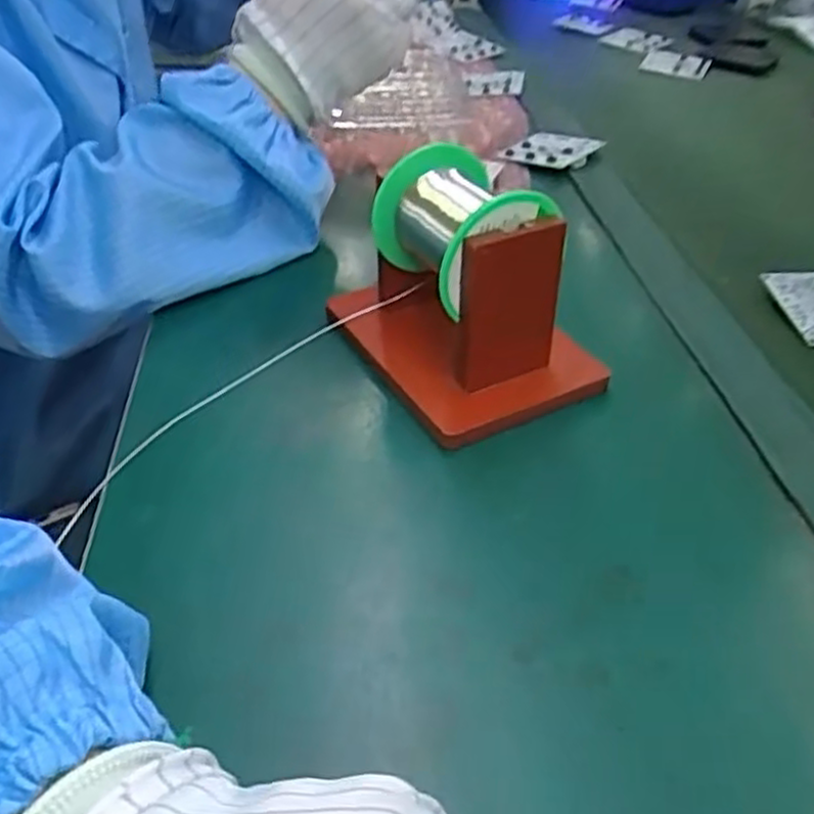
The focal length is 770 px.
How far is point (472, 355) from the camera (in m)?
0.35
